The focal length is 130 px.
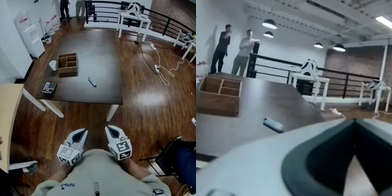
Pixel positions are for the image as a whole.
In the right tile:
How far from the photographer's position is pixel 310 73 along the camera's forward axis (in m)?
2.781

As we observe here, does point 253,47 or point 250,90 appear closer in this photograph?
point 250,90

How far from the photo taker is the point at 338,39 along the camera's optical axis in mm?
4799

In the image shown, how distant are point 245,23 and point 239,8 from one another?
972 mm

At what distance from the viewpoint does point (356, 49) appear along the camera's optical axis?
4682mm

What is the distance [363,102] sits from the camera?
13.066 ft

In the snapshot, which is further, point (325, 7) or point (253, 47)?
point (253, 47)

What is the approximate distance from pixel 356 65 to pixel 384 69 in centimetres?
126.6

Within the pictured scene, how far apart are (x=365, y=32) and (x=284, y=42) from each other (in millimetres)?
3478

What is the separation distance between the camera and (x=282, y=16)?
506.8 cm

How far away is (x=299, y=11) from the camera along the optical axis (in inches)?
165.65

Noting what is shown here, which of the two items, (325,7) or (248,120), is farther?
(325,7)

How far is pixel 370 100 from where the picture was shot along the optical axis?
389.1 centimetres

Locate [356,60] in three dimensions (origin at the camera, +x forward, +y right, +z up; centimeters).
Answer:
(474.8, 250.1, 149.6)

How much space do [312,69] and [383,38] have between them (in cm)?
340.4

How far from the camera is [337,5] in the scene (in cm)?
273.3

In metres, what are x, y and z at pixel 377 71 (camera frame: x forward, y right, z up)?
(4.056, 3.051, 0.872)
